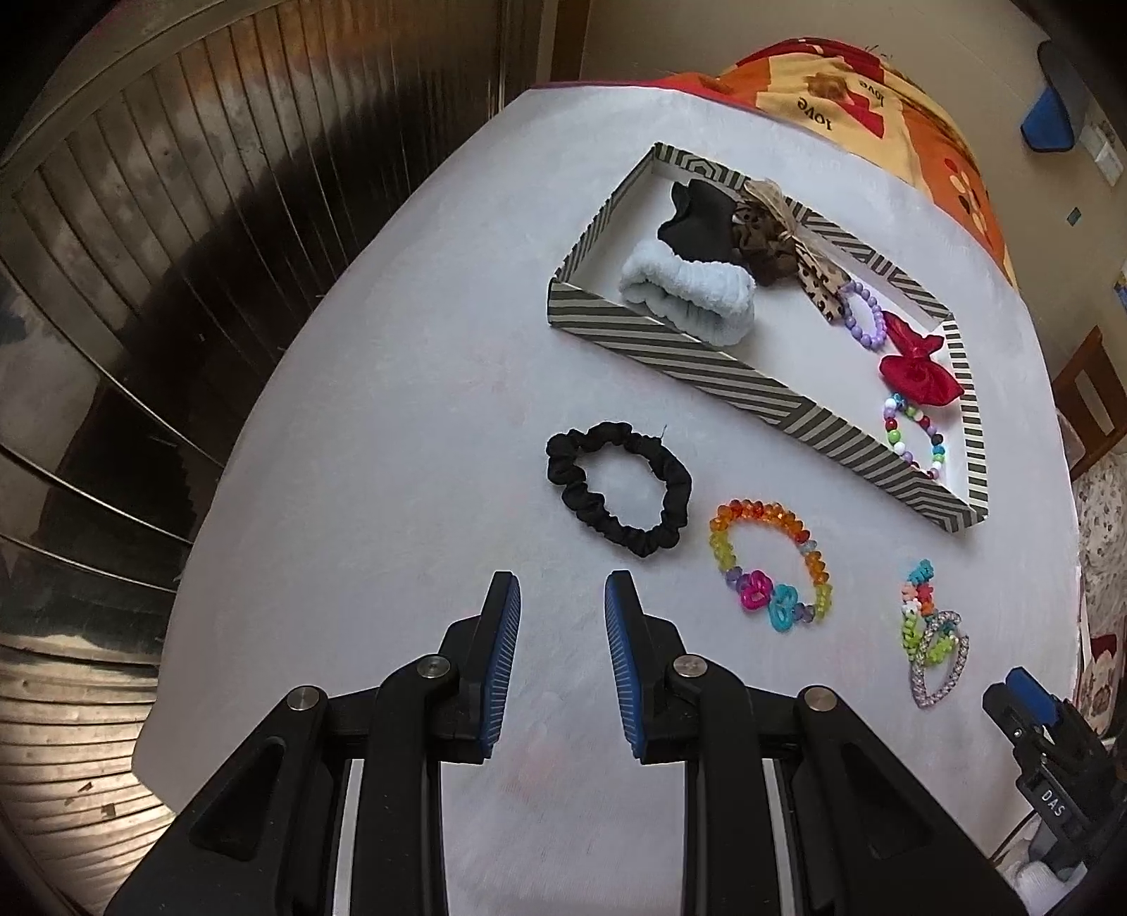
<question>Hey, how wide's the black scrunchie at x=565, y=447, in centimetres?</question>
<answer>about 7.3 cm</answer>
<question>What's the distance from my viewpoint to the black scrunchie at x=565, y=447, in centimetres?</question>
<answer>about 20.1 cm</answer>
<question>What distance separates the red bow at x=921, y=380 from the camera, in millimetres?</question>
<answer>about 245 mm</answer>
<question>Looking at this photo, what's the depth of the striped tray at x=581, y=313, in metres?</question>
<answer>about 0.221 m</answer>
